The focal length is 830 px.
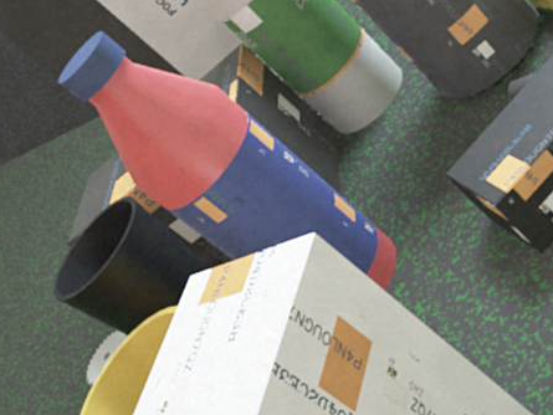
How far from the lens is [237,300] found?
262 mm

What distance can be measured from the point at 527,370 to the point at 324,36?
0.261m

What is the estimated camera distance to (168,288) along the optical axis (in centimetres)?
44.4

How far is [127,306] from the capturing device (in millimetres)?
437

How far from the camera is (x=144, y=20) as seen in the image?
1.867 feet

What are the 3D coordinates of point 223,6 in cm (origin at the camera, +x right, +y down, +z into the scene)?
(-3.2, -12.1, 49.9)

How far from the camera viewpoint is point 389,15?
439mm

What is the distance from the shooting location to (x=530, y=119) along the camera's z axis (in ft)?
1.181

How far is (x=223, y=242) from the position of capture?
1.317 feet

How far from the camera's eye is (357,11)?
67.3 cm

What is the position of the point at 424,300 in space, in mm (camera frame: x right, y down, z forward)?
(72, 45, 400)

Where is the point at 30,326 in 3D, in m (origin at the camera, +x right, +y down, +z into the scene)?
(-0.232, 0.112, 0.785)

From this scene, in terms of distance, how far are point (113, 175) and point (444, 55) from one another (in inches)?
9.35

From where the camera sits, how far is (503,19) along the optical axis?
44.1 cm
